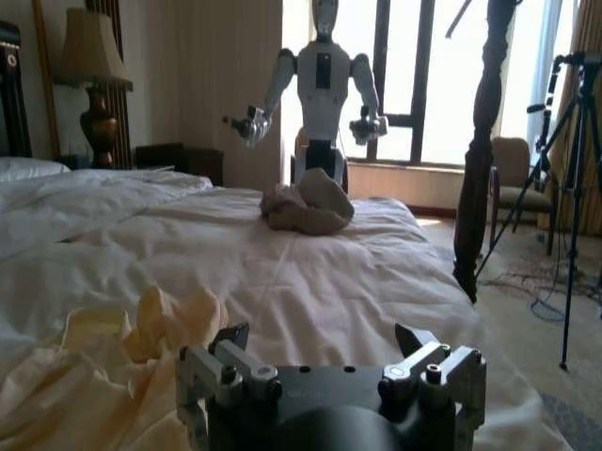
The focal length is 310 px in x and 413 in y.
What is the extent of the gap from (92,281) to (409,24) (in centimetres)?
441.2

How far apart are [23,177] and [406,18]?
4.214m

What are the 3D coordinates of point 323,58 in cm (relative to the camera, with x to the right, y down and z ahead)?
(9.5, -68.3, 159.7)

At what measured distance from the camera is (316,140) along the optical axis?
67.10 inches

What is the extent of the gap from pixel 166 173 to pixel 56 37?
114.3 cm

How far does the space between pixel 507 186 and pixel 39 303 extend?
4074 millimetres

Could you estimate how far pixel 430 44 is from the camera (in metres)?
4.046

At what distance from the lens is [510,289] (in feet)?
7.350

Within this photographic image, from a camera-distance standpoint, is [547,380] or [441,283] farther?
[547,380]

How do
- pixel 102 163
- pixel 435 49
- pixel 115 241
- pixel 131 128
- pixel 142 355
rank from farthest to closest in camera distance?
pixel 435 49 → pixel 131 128 → pixel 102 163 → pixel 115 241 → pixel 142 355

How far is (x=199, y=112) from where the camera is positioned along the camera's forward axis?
10.949ft

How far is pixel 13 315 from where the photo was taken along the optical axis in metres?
0.539

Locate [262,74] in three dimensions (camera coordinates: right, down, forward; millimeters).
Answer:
(-447, -1256, 3234)

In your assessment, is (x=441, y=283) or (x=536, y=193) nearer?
(x=441, y=283)

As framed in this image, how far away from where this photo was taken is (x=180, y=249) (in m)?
0.800

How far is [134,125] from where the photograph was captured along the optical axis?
2650 millimetres

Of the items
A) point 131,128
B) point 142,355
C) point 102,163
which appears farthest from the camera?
point 131,128

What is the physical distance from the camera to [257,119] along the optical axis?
61.40 inches

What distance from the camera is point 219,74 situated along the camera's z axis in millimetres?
3276

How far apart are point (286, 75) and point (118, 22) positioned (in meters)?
1.644

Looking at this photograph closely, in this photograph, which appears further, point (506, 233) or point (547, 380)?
point (506, 233)

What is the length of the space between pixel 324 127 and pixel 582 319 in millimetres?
1863

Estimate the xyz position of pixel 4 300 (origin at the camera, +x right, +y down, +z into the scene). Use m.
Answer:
(-0.565, 0.096, 0.569)
